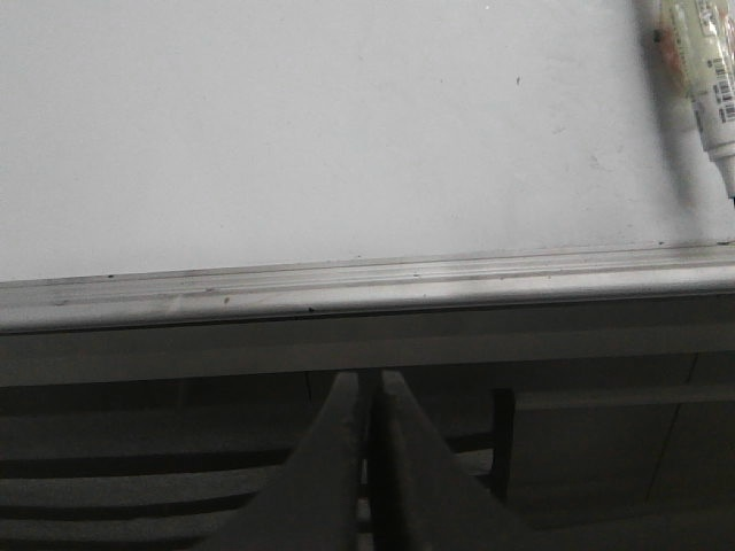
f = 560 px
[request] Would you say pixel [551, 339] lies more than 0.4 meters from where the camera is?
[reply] No.
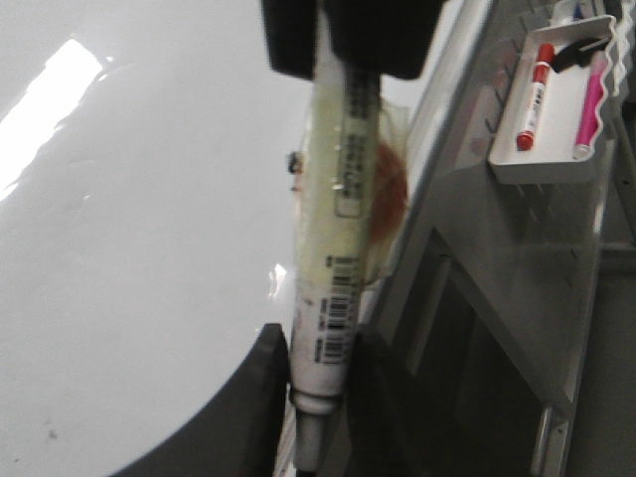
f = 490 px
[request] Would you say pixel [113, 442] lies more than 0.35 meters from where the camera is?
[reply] No.
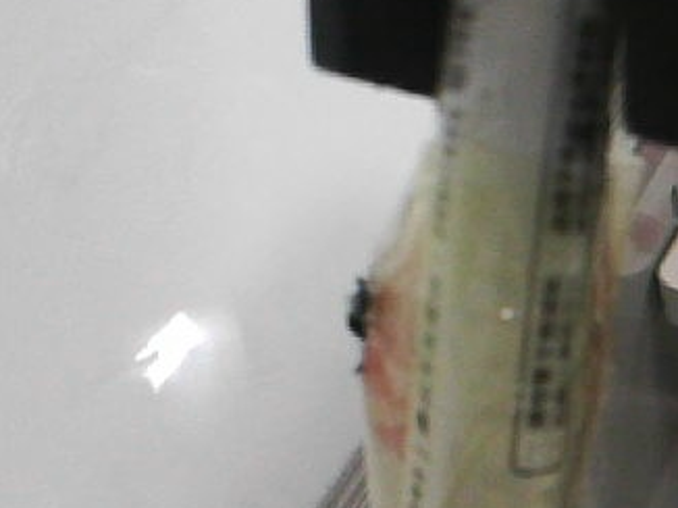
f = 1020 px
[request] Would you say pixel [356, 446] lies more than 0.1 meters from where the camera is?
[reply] Yes.
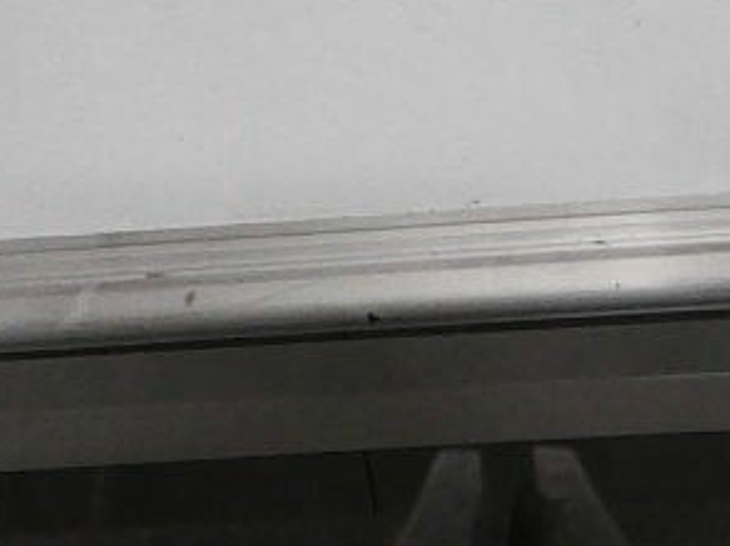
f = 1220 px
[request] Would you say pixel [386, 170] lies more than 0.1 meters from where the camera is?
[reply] Yes.
